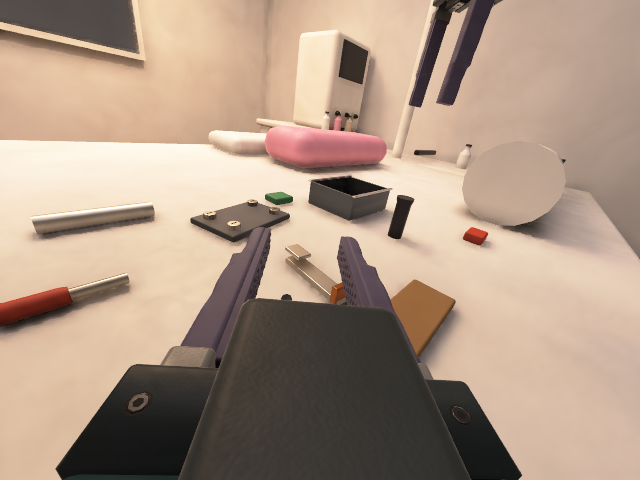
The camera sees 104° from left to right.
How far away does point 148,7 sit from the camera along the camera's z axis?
6.417 ft

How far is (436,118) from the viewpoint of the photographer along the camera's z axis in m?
1.809

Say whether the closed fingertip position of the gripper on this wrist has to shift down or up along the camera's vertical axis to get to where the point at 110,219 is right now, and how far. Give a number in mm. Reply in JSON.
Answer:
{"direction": "up", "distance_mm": 30}

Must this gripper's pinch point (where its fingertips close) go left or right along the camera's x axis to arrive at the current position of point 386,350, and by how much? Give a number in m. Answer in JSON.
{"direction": "right", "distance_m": 0.021}

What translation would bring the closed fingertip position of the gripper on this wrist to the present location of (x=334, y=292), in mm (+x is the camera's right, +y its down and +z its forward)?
(24, 49, 76)

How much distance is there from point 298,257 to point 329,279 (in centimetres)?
4.4

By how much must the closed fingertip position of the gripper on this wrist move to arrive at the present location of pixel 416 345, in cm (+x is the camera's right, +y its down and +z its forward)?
(9.0, 8.5, 3.8)

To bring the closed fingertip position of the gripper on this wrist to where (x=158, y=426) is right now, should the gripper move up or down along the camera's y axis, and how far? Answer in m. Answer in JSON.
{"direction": "down", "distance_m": 0.032}

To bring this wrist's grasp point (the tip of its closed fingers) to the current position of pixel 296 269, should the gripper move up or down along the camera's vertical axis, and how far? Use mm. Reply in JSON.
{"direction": "down", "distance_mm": 32}

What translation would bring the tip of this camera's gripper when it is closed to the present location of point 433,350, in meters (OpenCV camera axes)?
(0.110, 0.095, 0.052)

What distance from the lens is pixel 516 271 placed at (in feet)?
1.249

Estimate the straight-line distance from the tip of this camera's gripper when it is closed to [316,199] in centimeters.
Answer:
35.6

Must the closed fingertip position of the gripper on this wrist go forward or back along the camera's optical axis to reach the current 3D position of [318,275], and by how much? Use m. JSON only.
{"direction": "forward", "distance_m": 0.116}

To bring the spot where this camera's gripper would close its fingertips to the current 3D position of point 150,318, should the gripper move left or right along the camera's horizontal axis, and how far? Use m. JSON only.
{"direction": "left", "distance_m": 0.131}

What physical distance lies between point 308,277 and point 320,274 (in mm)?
15

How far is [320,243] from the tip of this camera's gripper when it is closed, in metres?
0.206

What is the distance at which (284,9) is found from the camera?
96.86 inches

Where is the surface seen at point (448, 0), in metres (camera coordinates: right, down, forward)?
(0.159, -0.297, 0.311)

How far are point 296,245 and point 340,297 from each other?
0.314 feet

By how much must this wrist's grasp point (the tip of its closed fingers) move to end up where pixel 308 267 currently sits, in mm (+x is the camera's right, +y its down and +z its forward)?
(-4, 30, 128)
